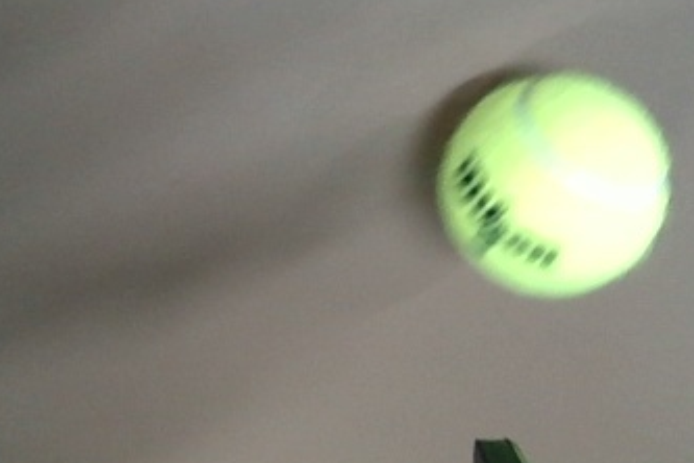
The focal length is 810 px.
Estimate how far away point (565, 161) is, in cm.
23.2
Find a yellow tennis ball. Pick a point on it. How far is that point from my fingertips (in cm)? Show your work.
Where the fingertips would meet: at (237, 457), depth ≈ 16.4 cm
Yellow tennis ball: at (557, 165), depth ≈ 23.2 cm
Ahead = object depth - fingertip depth = 23.2 - 16.4 = 6.8 cm
Right of the fingertips ≈ 8.8 cm
Down from the fingertips ≈ -5.9 cm
Total distance = sqrt(ahead^2 + right^2 + down^2) = sqrt(6.8^2 + 8.8^2 + (-5.9)^2) = 12.6 cm
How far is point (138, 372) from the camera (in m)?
0.29
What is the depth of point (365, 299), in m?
0.30
